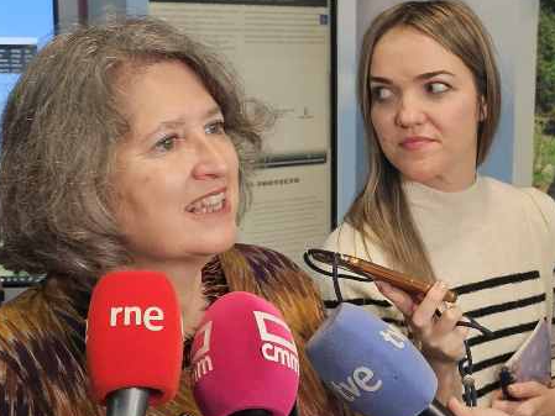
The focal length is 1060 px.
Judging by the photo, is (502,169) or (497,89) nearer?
(497,89)

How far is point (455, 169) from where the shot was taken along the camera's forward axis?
6.72 ft

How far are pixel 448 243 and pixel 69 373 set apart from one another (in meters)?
0.91

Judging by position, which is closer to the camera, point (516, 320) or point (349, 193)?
point (516, 320)

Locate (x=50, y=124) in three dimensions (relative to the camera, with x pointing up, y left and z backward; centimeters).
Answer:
(11, 29, -138)

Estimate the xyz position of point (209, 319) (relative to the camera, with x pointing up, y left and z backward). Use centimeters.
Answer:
(-13, 8, -122)

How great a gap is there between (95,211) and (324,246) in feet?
2.26

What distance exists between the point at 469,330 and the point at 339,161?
92.2 inches

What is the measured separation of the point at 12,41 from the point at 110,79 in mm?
2945

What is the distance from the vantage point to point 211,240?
140cm

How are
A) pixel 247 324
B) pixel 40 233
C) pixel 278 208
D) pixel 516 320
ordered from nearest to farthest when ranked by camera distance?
pixel 247 324 < pixel 40 233 < pixel 516 320 < pixel 278 208

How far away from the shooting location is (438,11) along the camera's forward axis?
2045mm

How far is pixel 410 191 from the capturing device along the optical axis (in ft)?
6.70

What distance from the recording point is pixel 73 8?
420cm

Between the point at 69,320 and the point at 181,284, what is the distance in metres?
0.18

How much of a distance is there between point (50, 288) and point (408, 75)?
917mm

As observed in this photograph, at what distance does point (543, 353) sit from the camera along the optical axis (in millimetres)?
1900

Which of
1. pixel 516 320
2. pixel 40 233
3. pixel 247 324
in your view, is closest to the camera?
pixel 247 324

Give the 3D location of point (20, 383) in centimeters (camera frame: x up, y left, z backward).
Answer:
(-21, 30, -127)

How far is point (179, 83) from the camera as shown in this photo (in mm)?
1440

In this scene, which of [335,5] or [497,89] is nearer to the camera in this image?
[497,89]

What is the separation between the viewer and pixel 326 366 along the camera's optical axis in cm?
132

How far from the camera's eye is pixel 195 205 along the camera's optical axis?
4.62 feet
